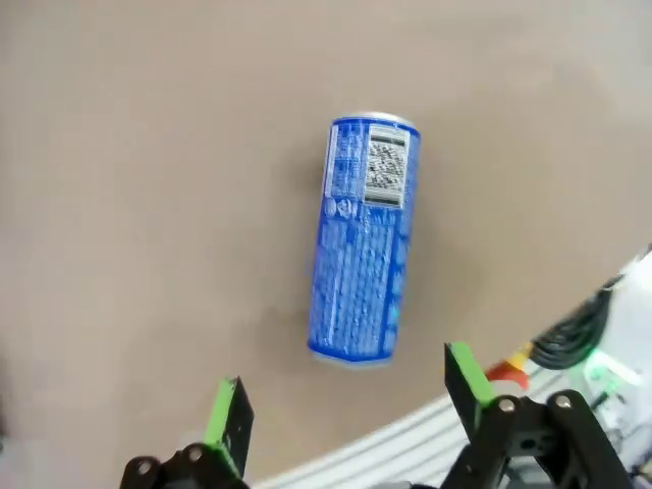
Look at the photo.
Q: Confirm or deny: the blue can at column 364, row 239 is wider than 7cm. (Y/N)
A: N
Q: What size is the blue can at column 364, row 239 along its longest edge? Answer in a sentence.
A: It's about 13.1cm long.
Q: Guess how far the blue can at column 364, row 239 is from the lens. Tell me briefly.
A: Roughly 18.6cm.
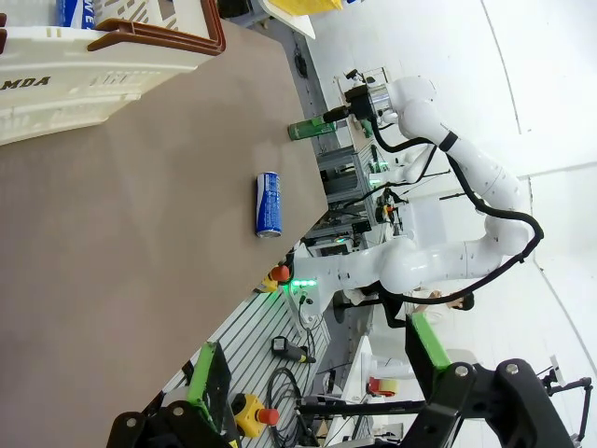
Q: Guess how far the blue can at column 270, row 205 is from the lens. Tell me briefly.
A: Roughly 68.7cm.
